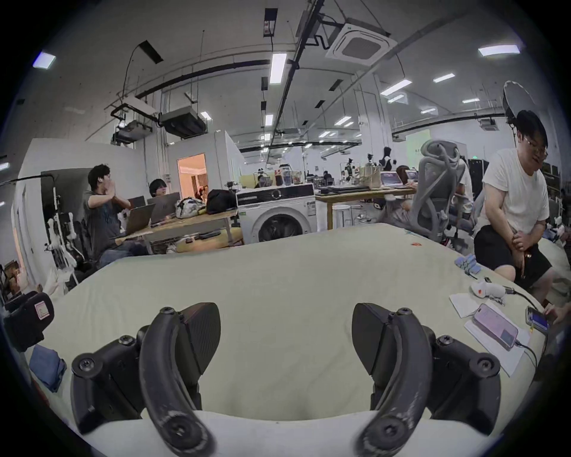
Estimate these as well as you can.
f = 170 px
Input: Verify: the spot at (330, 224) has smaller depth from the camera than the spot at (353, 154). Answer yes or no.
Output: yes
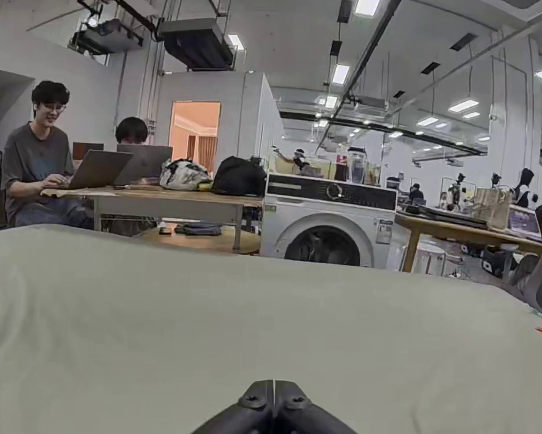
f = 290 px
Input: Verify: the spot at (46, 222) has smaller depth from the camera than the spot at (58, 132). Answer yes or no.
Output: yes
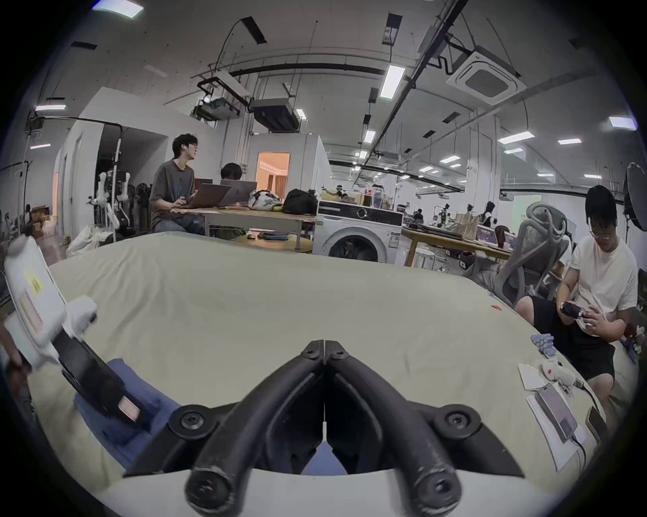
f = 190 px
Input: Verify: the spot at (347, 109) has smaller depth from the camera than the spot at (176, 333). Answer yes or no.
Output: no
